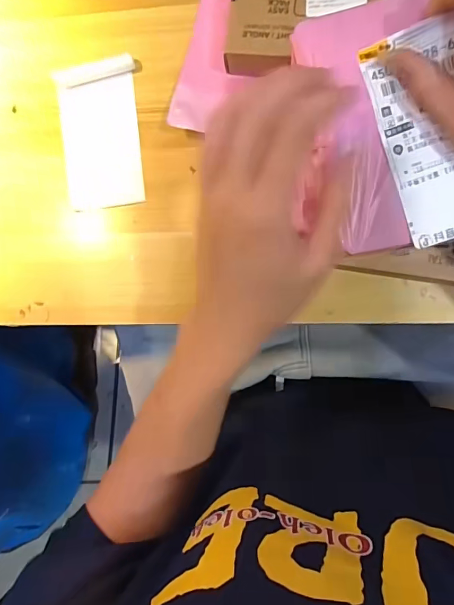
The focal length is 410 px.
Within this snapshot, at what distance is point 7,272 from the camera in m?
0.413

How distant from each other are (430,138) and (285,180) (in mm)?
113

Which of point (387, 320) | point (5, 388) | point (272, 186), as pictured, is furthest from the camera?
point (5, 388)

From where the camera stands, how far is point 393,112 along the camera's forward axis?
0.253 metres

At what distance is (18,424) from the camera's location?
0.749 meters

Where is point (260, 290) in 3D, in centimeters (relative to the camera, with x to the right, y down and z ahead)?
(1.9, -0.7, 23.0)

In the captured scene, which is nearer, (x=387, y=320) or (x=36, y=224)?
(x=387, y=320)

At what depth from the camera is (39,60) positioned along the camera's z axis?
1.345ft

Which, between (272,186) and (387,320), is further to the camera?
(387,320)

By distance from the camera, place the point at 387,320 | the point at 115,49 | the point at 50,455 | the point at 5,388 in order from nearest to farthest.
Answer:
the point at 387,320 < the point at 115,49 < the point at 5,388 < the point at 50,455

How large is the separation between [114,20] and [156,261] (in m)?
0.247

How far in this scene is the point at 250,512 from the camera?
247 millimetres

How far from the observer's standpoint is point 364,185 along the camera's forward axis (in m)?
0.261

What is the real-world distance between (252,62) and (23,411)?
71.3 centimetres

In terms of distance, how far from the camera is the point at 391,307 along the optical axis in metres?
0.364

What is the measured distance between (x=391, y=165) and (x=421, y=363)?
288 millimetres

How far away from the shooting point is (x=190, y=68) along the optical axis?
381 mm

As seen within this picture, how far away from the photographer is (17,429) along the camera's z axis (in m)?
0.744

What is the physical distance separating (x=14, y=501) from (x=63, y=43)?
68.7cm

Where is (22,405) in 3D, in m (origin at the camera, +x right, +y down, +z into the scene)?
(-0.385, 0.194, 0.765)

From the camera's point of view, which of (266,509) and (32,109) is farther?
(32,109)

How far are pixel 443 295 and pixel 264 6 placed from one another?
0.961 ft

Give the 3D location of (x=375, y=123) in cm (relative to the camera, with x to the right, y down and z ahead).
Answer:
(9.2, -11.2, 25.4)
